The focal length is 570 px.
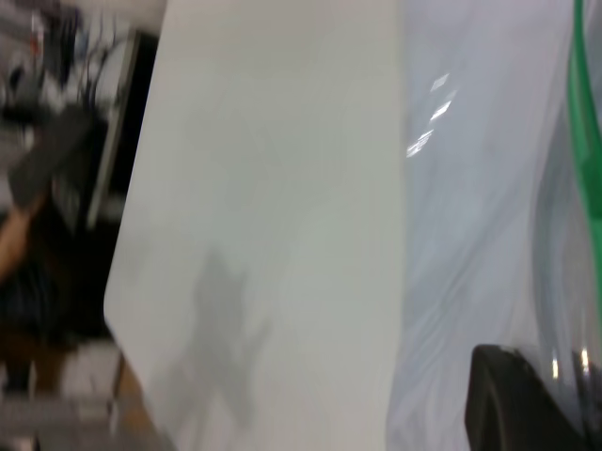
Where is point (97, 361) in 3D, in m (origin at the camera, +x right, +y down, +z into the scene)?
(-1.096, 0.725, 3.182)

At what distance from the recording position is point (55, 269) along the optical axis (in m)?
1.717

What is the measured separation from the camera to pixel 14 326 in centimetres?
198.4

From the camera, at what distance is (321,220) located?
0.397 m

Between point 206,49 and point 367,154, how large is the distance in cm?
31.9

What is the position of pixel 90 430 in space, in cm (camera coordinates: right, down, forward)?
(-45.8, 44.8, 128.8)

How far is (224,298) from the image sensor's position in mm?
504

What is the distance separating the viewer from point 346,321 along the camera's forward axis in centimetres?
36.3

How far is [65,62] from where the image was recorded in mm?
1513

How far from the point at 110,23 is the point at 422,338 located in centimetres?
118.5

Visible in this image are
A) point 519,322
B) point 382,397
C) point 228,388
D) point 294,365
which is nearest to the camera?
point 519,322

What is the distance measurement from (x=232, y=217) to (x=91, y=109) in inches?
35.02

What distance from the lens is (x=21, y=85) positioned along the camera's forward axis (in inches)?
65.28

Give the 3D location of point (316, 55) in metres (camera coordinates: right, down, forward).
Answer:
(0.015, -0.131, 0.429)

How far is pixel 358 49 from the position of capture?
38.6 cm

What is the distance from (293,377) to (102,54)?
1.117 meters

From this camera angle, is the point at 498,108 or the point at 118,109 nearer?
the point at 498,108

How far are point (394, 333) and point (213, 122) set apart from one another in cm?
32.6

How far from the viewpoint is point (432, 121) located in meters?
0.321

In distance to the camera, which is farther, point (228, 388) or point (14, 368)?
point (14, 368)

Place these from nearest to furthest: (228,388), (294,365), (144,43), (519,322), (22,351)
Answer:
(519,322) < (294,365) < (228,388) < (144,43) < (22,351)

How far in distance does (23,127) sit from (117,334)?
3.772ft

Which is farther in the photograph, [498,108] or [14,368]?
[14,368]
